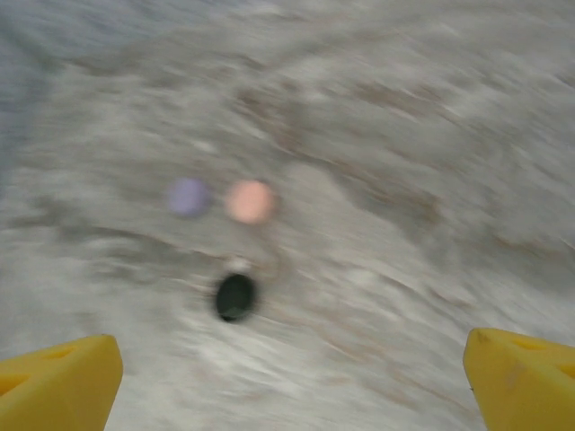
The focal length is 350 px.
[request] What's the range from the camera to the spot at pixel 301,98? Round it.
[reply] About 17 in.
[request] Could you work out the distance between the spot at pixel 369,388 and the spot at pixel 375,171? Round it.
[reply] About 8 in.
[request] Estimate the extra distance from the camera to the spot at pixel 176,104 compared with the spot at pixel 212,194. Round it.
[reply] About 4 in.
